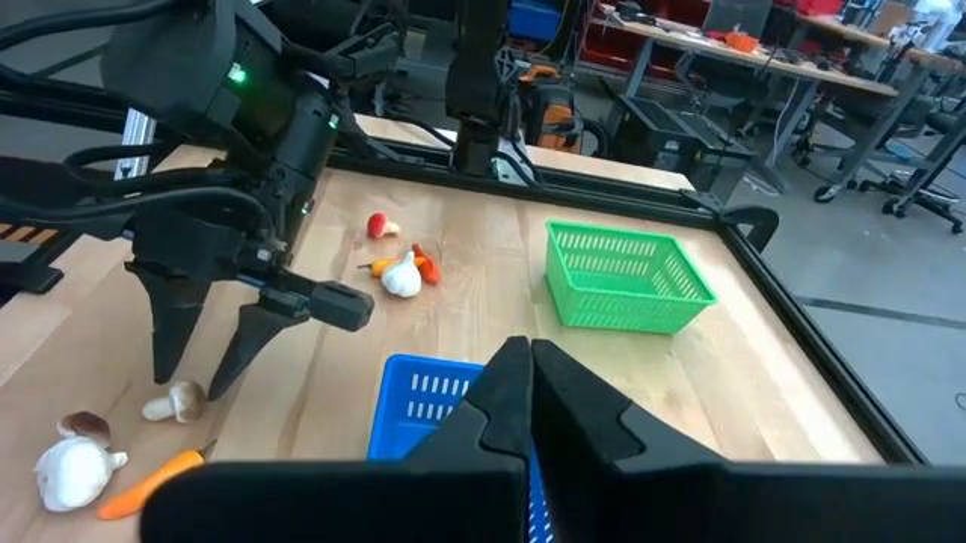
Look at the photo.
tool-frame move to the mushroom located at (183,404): left 202 millimeters, down 129 millimeters and forward 164 millimeters
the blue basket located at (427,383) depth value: 338 millimeters
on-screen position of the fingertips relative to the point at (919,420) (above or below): above
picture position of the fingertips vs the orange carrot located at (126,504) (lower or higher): higher
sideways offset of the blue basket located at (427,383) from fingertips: left 50 millimeters
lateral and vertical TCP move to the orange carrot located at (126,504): left 210 millimeters and down 158 millimeters
